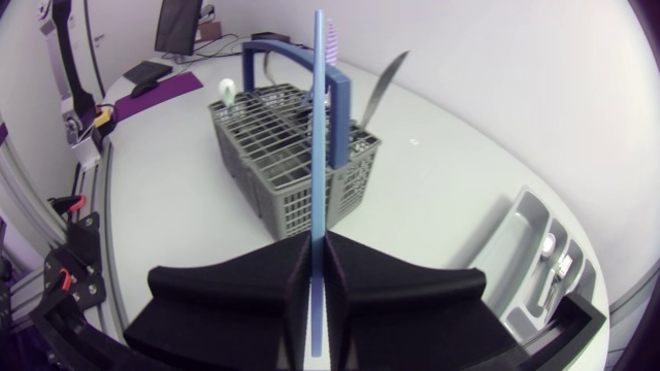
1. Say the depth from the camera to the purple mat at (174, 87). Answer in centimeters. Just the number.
65.4
